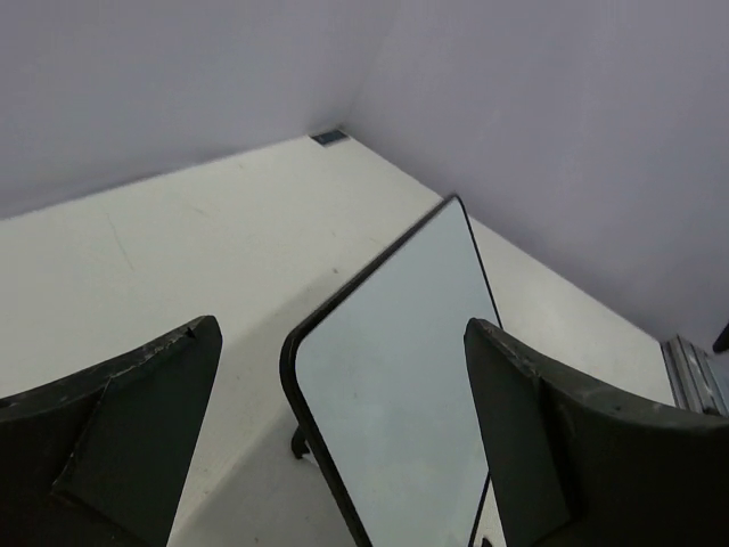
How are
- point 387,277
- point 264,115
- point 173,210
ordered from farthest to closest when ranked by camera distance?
point 264,115 > point 173,210 > point 387,277

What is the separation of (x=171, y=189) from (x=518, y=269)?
534mm

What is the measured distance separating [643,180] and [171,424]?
82.9 centimetres

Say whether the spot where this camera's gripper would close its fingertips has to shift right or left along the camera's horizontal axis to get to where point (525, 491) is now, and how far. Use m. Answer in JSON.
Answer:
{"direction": "right", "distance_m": 0.042}

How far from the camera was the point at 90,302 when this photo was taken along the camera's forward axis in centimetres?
34.5

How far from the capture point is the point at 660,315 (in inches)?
31.64

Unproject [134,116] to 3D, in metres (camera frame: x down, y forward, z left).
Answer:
(-0.156, 0.429, 0.214)

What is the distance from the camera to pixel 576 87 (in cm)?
71.3

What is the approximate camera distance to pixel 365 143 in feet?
2.94

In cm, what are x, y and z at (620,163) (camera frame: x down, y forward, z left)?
(-18.9, 73.1, -43.6)

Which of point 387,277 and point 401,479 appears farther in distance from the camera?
point 387,277

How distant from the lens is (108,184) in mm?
453

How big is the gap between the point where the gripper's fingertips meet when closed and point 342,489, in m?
0.10

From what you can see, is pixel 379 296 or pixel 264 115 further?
pixel 264 115

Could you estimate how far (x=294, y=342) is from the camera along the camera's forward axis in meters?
0.20

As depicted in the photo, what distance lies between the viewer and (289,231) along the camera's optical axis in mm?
530

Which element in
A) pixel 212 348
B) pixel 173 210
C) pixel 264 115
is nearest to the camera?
pixel 212 348

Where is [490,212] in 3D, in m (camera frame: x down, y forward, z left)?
(-0.124, 0.850, -0.256)

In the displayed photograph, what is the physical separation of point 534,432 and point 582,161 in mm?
782

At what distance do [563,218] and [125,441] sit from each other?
838mm

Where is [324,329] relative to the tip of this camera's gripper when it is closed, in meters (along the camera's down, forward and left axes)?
(0.008, 0.064, 0.010)

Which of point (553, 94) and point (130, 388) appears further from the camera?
point (553, 94)

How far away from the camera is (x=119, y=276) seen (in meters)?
0.38

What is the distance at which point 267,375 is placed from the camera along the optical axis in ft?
1.20

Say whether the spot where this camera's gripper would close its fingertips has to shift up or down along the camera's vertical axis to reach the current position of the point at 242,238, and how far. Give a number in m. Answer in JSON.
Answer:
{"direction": "up", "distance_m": 0.059}

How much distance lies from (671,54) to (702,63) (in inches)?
1.67

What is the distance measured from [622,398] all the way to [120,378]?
0.320 feet
